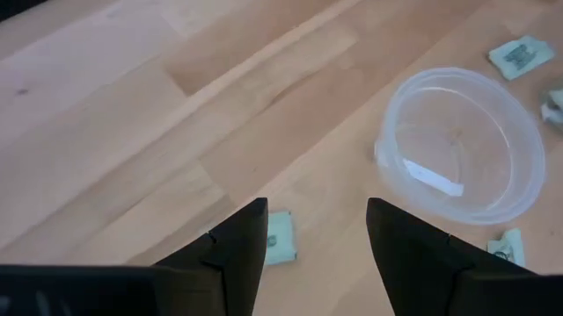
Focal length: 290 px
Would you mind estimating how wide the wide translucent cup is?
Answer:
10.8 cm.
In this picture, how far from the camera is the wide translucent cup?
Answer:
24.1 cm.
Where along the depth axis is the white strip, counting from the camera?
Answer:
22.6 cm.
